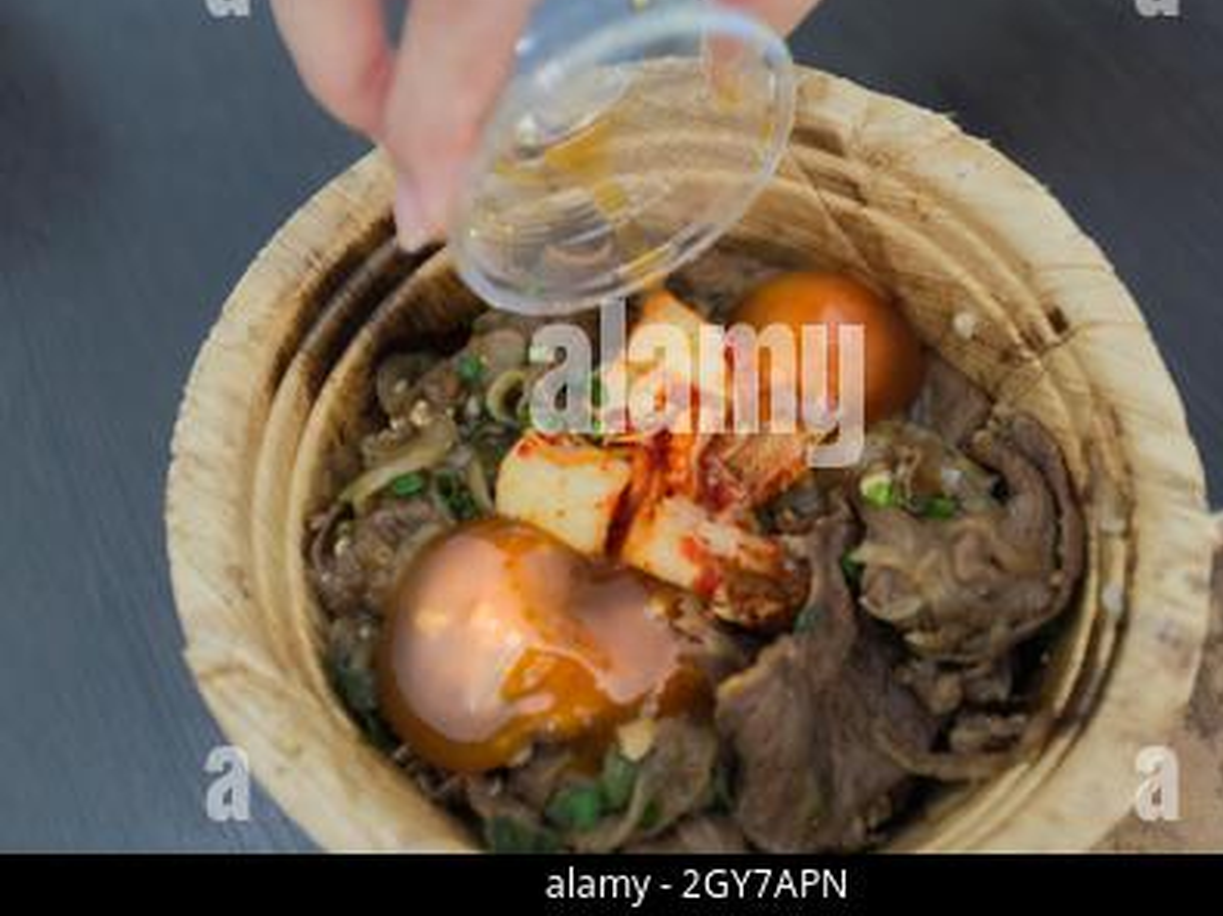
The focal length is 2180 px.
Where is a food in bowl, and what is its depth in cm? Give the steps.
Location: (692, 595)
Opposite edges: (320, 595), (1075, 589)
Span in pixels = √((1075 − 320)² + (595 − 589)²) = 755 px
Real span ≈ 11.8 cm
Distance = focal length × real span ÷ span in pixels = 2180 × 11.8 ÷ 755 = 34.1 cm
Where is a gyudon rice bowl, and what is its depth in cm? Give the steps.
Location: (701, 549)
Opposite edges: (181, 577), (1202, 502)
Span in pixels = √((1202 − 181)² + (577 − 502)²) = 1024 px
Real span ≈ 16.1 cm
Distance = focal length × real span ÷ span in pixels = 2180 × 16.1 ÷ 1024 = 34.3 cm
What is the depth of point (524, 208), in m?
0.34
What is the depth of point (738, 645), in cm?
34.0
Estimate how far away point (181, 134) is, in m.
0.44
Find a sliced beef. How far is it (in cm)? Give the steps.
Location: (818, 722)
Opposite edges: (806, 849), (840, 521)
Span in pixels = √((840 − 806)² + (849 − 521)²) = 330 px
Real span ≈ 5.1 cm
Distance = focal length × real span ÷ span in pixels = 2180 × 5.1 ÷ 330 = 33.7 cm
